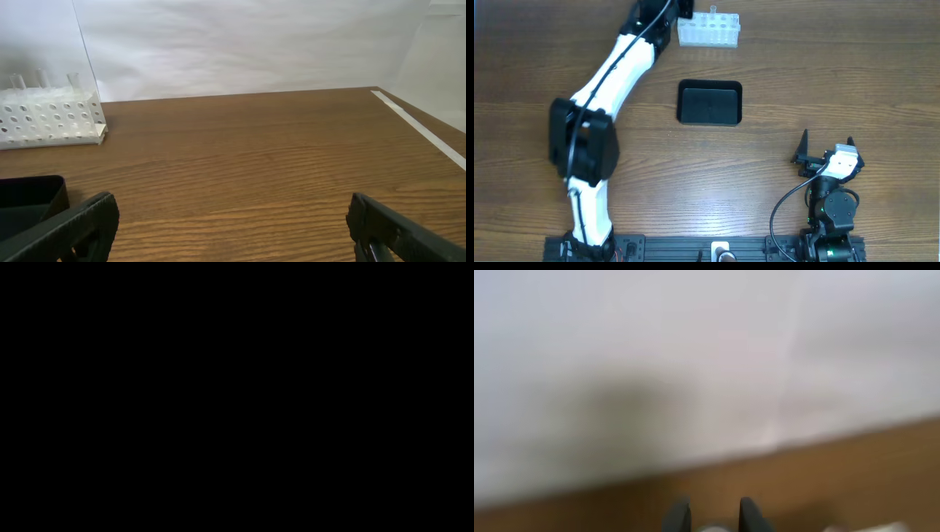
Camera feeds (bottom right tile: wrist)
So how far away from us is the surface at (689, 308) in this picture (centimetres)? 22.6 centimetres.
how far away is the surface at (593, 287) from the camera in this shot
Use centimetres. 20.0 centimetres.
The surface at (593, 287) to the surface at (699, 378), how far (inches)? 4.7 inches.
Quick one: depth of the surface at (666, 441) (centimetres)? 33.8 centimetres.
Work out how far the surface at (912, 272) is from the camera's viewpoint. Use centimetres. 24.2 centimetres.
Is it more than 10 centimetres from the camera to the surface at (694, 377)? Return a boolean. True
